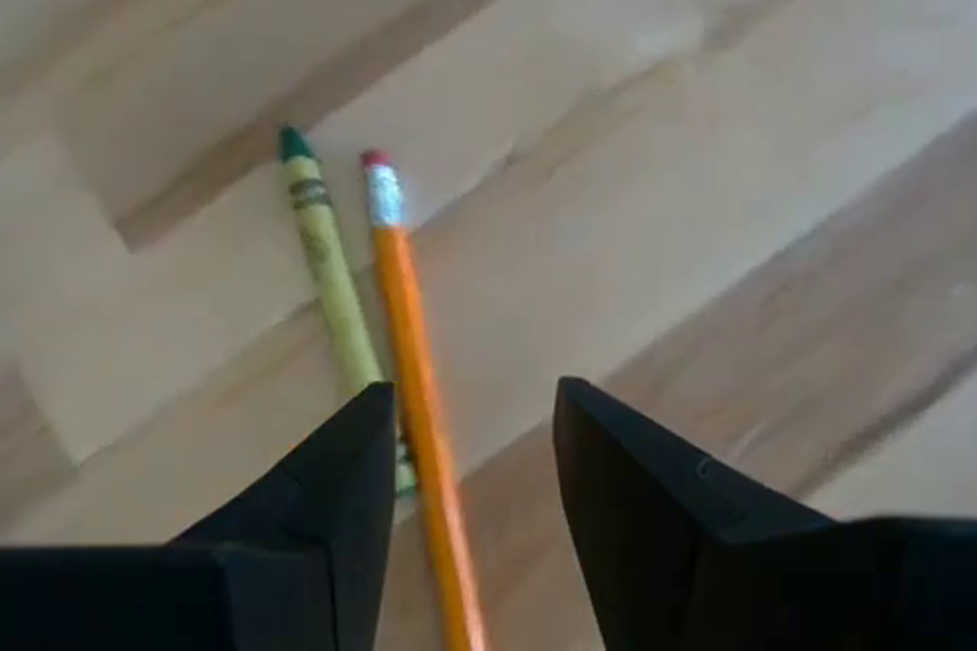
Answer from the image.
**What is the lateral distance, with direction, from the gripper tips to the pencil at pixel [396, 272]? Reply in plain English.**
Lining my fingers up with the pencil at pixel [396, 272] takes a sideways move of 0.5 inches to the left.

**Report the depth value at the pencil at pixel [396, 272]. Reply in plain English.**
The pencil at pixel [396, 272] sits 5.9 inches from the camera.

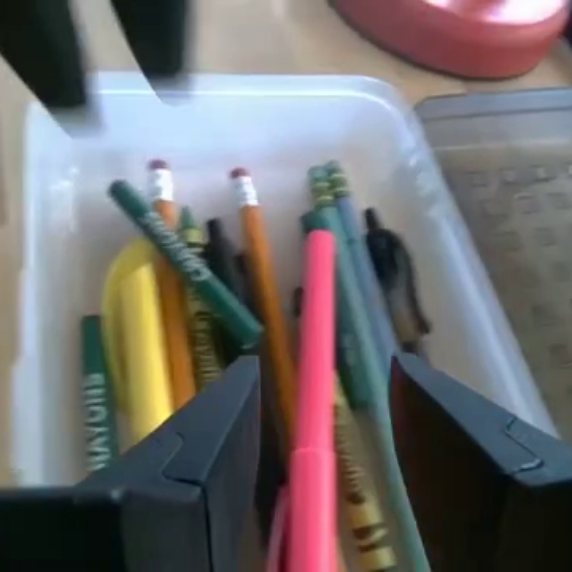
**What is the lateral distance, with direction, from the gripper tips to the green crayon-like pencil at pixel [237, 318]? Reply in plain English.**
Lining my fingers up with the green crayon-like pencil at pixel [237, 318] takes a sideways move of 0.8 inches to the left.

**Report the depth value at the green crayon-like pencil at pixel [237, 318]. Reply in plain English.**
The green crayon-like pencil at pixel [237, 318] sits 6.3 inches from the camera.

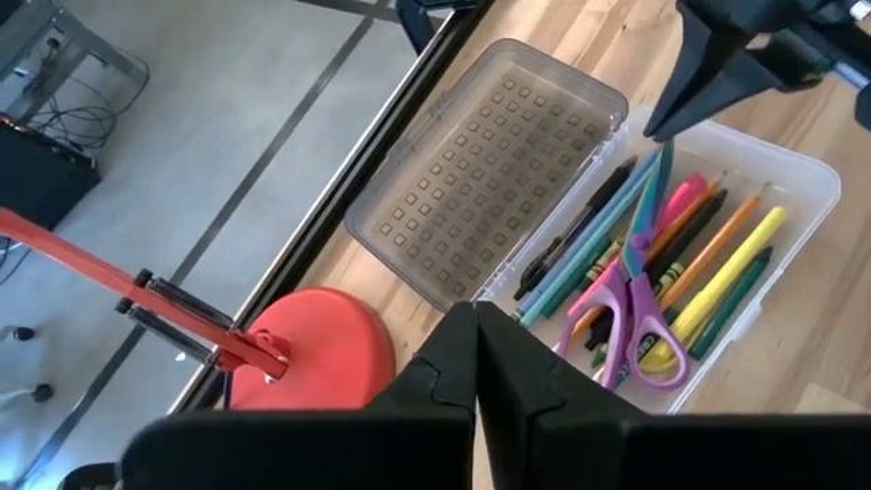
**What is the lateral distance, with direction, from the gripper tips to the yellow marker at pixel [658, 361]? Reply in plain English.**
Lining my fingers up with the yellow marker at pixel [658, 361] takes a sideways move of 5.1 inches to the right.

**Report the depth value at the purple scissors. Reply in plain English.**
The purple scissors sits 11.3 inches from the camera.

